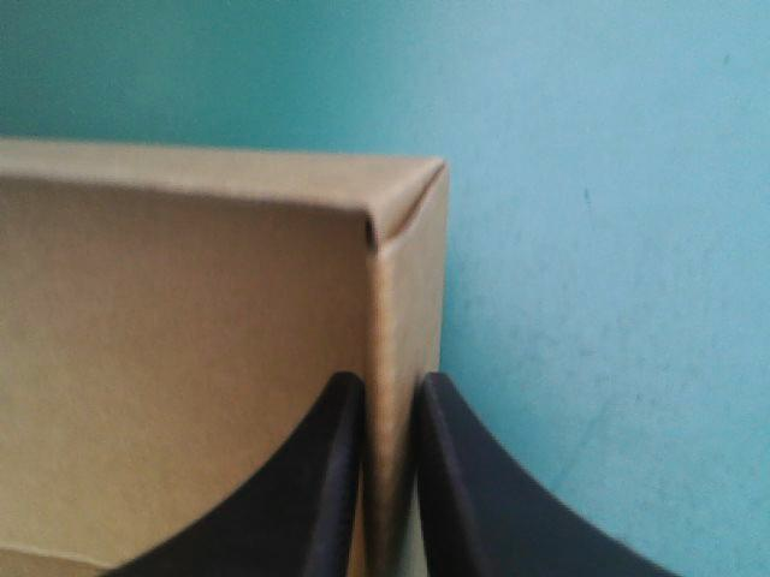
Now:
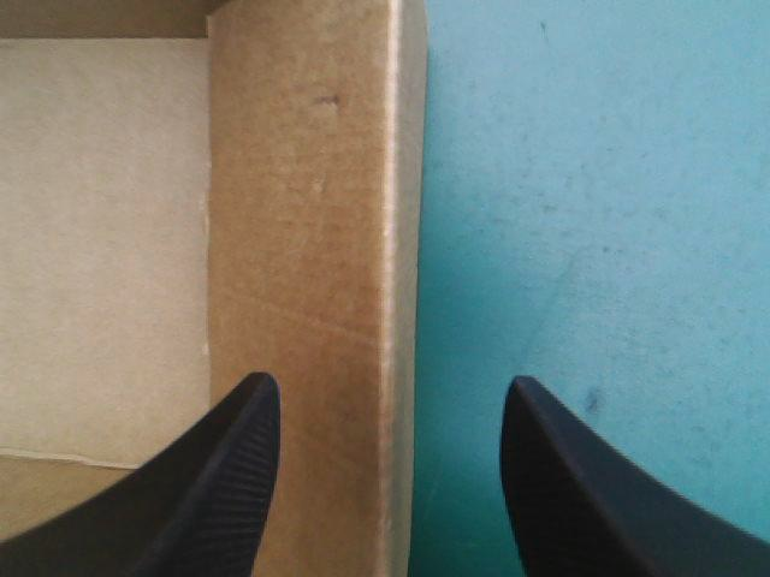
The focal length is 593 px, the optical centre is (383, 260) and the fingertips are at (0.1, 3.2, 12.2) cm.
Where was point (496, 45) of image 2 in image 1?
[543, 205]
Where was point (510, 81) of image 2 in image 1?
[554, 236]
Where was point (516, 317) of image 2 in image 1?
[548, 453]
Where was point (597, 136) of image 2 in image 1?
[633, 293]
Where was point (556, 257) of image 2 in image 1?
[590, 400]
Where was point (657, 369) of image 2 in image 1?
[687, 524]
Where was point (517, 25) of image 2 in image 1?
[563, 191]
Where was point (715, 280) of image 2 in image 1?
[746, 441]
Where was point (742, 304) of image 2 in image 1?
out of view
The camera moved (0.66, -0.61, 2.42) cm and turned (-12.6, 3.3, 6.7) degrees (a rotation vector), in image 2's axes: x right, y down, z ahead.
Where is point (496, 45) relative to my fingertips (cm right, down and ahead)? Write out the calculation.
Same point in image 1: (543, 205)
Lens distortion: small
Corrected for the turn = (543, 205) rotated by (12.6, -3.3, -6.7) degrees = (498, 53)
Shift in y = 53 - 45 = 8 px, too small to triangulate
Estimated depth ~ 22.5 cm
Right of the camera = (x - centre x) * depth / focal length = (496 - 383) * 22.5 / 593 = 4.3 cm
Down from the camera = (y - centre y) * depth / focal length = (45 - 260) * 22.5 / 593 = -8.2 cm
From the fingertips = (right, down, depth) - fingertips = (4.3, -8.2, 22.5) - (0.1, 3.2, 12.2) = (4.2, -11.4, 10.3) cm
Between the fingers? no
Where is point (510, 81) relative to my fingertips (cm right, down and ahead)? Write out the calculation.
Same point in image 1: (554, 236)
Lens distortion: small
Corrected for the turn = (554, 236) rotated by (12.6, -3.3, -6.7) degrees = (511, 85)
Shift in y = 85 - 81 = 4 px, too small to triangulate
Estimated depth ~ 22.5 cm
Right of the camera = (x - centre x) * depth / focal length = (510 - 383) * 22.5 / 593 = 4.8 cm
Down from the camera = (y - centre y) * depth / focal length = (81 - 260) * 22.5 / 593 = -6.8 cm
From the fingertips = (right, down, depth) - fingertips = (4.8, -6.8, 22.5) - (0.1, 3.2, 12.2) = (4.7, -10.0, 10.3) cm
Between the fingers? no
